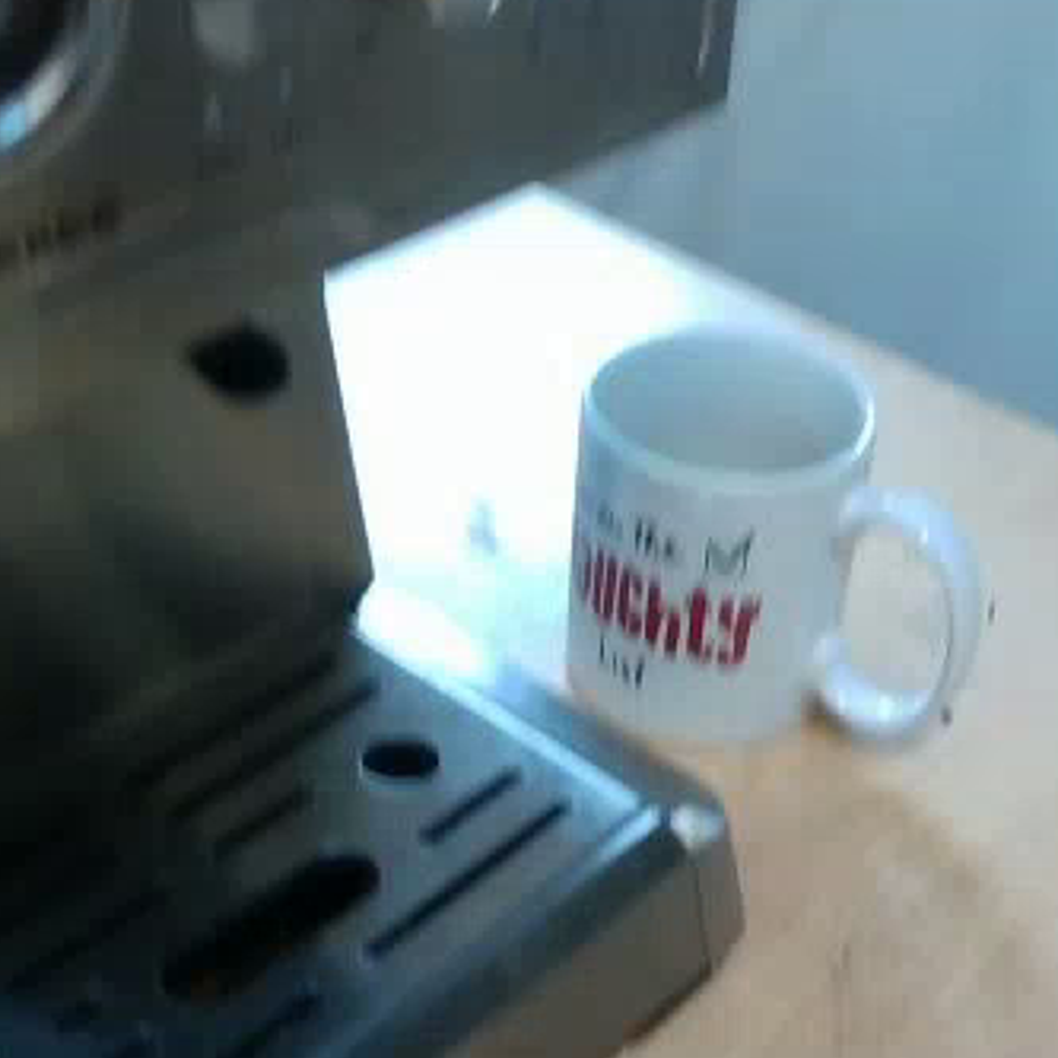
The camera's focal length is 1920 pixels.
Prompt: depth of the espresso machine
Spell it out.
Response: Forty-four centimetres.

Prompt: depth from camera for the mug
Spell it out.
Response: Fifty centimetres.

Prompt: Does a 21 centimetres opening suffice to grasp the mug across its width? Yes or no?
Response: Yes.

